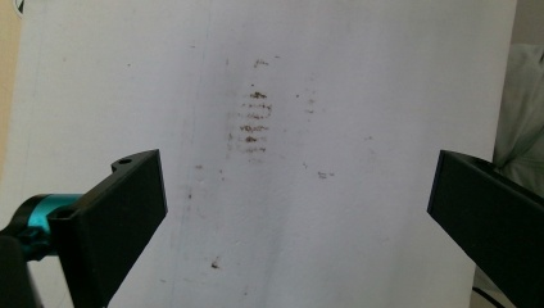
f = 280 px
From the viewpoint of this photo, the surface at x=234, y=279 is 28.3 cm away.
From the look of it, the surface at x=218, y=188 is 28.6 cm from the camera.
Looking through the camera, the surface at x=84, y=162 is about 29.4 cm away.
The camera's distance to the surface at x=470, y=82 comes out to 27.4 cm.
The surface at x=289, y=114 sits 28.3 cm from the camera.
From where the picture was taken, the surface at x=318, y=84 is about 28.1 cm away.
